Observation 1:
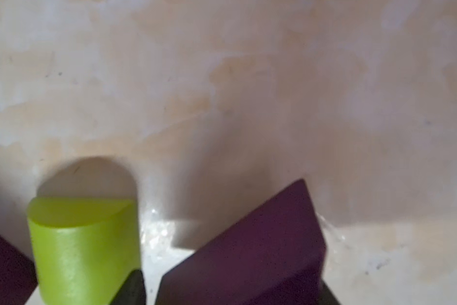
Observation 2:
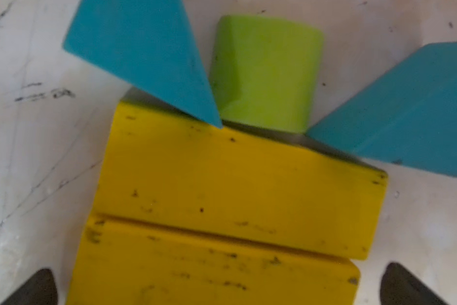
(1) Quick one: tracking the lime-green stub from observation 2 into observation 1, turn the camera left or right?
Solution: left
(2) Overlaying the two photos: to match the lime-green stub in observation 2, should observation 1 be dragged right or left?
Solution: right
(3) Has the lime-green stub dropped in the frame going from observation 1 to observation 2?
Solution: no
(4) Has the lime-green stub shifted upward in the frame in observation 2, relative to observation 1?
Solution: yes
